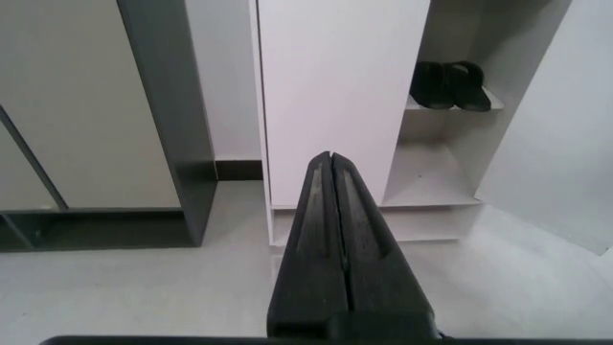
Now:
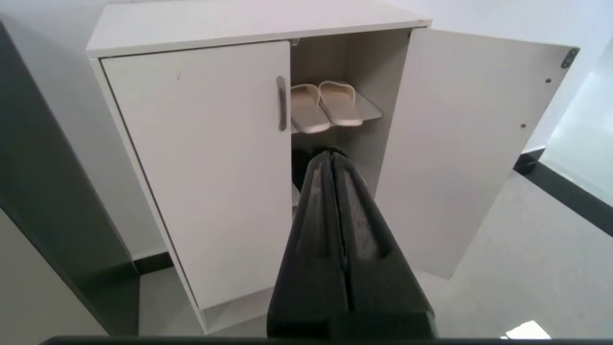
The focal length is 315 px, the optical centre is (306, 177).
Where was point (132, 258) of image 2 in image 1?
[215, 158]
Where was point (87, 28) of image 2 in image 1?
out of view
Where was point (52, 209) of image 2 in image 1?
[161, 42]
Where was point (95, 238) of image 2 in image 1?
[189, 108]
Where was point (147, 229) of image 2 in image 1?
[236, 129]
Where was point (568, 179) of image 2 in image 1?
out of view
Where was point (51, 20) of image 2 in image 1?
out of view
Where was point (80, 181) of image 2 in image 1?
[190, 46]
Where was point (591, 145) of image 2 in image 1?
out of view
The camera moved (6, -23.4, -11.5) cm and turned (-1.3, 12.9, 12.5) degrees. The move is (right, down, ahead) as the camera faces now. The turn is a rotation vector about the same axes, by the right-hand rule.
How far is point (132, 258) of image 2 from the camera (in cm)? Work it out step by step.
Same point in image 1: (215, 158)
Lens distortion: small
Without the rotation = (215, 158) rotated by (1.3, -12.9, -12.5) degrees = (129, 179)
Parallax in y = 179 - 258 = -79 px
Pixels from centre = 179 - 177 = 2 px
Depth = (focal length * move down - pixels from centre * move ahead) / parallax = (315 * (-23.4) - 2 * (-11.5)) / (-79) = (-7371 - (-23)) / (-79) = -7348 / (-79) = 93.0 cm
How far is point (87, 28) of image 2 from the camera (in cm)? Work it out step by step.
Same point in image 1: out of view, so can't triangulate
Depth by eye: about 58.6 cm
